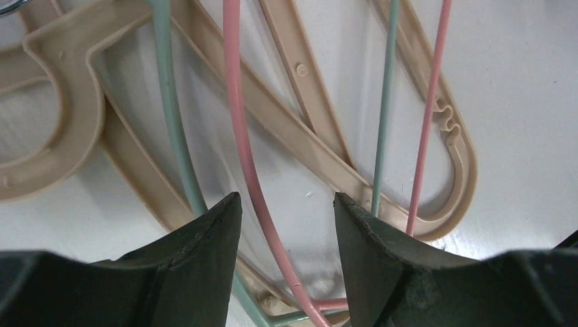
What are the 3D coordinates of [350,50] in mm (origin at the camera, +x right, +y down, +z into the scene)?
(34, -64, 164)

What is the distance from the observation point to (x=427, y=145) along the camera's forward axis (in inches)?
7.52

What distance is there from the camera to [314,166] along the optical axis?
0.163m

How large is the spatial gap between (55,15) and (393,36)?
16.3cm

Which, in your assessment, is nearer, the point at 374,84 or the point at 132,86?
the point at 132,86

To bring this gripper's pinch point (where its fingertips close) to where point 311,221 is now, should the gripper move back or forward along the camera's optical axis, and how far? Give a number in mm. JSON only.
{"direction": "forward", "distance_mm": 25}

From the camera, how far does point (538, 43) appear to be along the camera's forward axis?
0.689 ft

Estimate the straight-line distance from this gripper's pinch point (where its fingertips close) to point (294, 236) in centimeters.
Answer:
3.4

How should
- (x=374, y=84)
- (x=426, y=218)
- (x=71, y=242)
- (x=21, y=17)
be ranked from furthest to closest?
(x=426, y=218), (x=374, y=84), (x=71, y=242), (x=21, y=17)

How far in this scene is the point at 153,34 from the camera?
0.130m

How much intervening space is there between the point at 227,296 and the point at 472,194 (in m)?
0.182

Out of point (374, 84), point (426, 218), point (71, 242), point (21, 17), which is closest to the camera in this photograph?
point (21, 17)

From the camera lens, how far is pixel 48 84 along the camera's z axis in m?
0.119

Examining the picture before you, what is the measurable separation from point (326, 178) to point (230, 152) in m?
0.055

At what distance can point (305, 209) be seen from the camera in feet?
0.561

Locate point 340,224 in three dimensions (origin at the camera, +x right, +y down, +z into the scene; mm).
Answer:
(22, 26, 128)

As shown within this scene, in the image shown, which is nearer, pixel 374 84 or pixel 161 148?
pixel 161 148

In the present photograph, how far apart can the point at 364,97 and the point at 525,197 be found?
0.560 feet

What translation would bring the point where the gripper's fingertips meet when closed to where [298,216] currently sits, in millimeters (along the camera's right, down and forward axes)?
(6, 13, 21)

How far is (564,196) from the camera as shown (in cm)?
24.8

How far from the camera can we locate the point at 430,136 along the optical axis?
0.191 metres

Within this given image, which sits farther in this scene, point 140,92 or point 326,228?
point 326,228

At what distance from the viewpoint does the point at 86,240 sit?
0.455 feet

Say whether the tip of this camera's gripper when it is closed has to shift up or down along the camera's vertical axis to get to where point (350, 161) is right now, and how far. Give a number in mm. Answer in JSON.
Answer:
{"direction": "up", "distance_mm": 20}

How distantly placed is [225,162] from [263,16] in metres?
0.076

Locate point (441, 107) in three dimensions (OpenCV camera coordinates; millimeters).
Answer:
(98, -37, 188)
